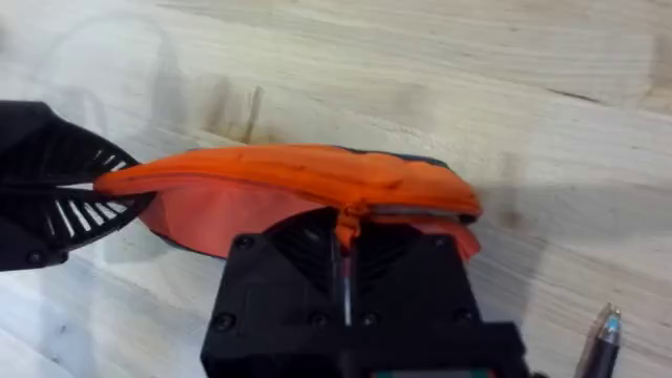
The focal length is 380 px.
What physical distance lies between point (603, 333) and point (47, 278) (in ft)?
1.40

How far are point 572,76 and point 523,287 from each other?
5.28 inches

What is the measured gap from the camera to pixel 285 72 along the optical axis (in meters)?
0.29

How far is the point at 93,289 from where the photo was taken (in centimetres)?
32.4

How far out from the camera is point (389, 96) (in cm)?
26.9

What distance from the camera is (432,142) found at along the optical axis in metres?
0.26

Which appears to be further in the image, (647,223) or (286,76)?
(286,76)

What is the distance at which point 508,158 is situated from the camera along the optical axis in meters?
0.24

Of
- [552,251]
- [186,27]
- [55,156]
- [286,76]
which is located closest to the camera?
[55,156]

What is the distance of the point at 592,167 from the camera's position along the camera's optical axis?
0.23 m

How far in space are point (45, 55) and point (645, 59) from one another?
486mm

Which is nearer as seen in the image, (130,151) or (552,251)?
(552,251)

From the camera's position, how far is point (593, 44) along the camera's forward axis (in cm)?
23.7

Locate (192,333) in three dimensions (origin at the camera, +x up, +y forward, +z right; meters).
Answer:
(-0.115, 0.294, -0.113)

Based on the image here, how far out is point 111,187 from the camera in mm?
215

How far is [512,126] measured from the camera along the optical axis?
0.24 meters

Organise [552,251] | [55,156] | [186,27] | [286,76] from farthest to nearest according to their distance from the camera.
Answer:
1. [186,27]
2. [286,76]
3. [552,251]
4. [55,156]

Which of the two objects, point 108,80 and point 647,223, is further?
point 108,80

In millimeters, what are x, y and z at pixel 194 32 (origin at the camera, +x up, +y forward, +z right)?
(127, 321, -122)

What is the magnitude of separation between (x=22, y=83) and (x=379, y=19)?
35.0 cm

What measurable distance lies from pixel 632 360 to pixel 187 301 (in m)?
0.29

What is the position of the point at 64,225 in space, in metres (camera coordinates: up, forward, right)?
(-0.022, 0.205, -0.147)

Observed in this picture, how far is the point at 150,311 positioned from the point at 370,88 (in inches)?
9.63
